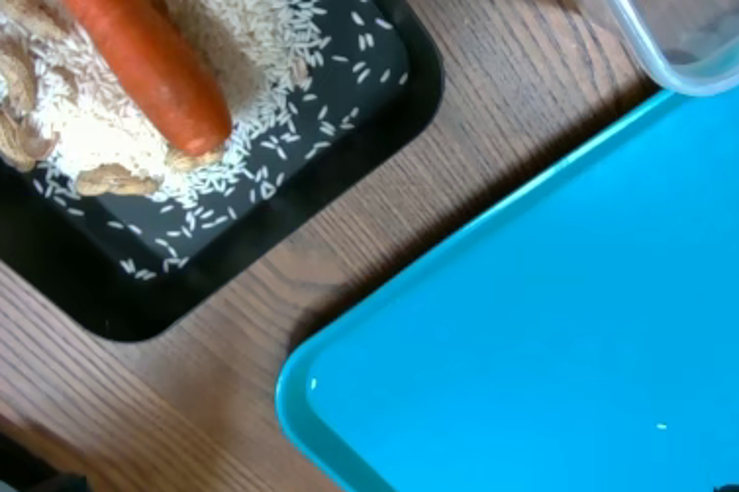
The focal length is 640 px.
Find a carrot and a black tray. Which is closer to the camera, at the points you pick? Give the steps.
Carrot: pixel (161, 73), depth: about 22.8 cm
Black tray: pixel (67, 240), depth: about 28.5 cm
Depths: 22.8 < 28.5
Answer: carrot
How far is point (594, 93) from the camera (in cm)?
27.7
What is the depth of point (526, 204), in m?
0.294
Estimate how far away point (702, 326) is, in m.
0.333
